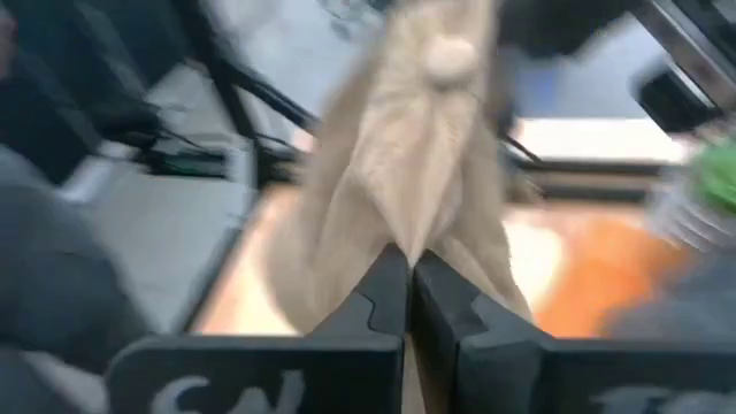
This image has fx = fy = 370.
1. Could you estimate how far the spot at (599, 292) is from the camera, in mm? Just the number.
461
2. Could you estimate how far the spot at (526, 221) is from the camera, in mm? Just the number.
561
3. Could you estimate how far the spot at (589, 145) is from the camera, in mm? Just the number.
630
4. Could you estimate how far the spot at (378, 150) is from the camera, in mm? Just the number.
116
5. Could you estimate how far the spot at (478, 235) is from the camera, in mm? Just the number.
118
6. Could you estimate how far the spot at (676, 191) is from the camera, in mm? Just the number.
414
